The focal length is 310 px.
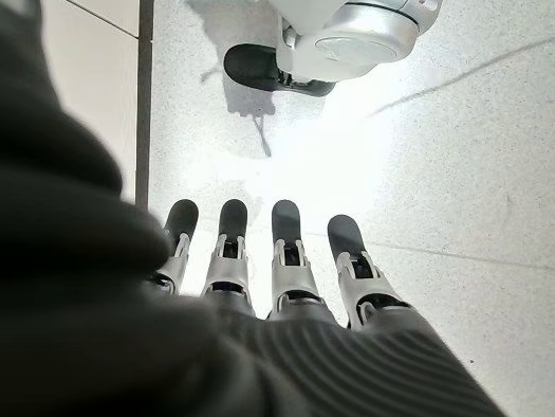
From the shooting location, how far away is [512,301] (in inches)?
22.53

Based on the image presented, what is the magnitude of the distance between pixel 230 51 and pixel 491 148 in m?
0.434

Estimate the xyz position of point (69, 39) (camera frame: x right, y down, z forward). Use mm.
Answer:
(-227, -186, 312)

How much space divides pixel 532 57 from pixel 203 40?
494 millimetres

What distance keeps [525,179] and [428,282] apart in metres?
0.212

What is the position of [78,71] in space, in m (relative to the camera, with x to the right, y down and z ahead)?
(-0.228, -0.159, 0.330)

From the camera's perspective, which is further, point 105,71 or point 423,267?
point 423,267

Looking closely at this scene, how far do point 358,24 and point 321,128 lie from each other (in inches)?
11.92

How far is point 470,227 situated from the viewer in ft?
1.821

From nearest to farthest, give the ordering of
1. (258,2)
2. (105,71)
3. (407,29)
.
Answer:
(407,29) → (105,71) → (258,2)

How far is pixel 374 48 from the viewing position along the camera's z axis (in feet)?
0.887

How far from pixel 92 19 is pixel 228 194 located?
1.091ft

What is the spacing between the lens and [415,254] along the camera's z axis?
22.60 inches

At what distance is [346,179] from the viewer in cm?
56.3

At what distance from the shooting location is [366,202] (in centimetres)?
56.7

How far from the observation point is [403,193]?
1.830 ft

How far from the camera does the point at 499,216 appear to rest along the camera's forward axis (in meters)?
0.547

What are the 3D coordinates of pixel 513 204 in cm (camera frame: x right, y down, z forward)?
(35.9, -0.6, 54.1)

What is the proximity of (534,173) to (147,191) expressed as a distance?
0.625 meters

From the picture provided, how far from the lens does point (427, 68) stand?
517 millimetres

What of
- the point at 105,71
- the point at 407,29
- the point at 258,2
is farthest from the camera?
the point at 258,2

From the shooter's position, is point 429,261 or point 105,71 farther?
point 429,261
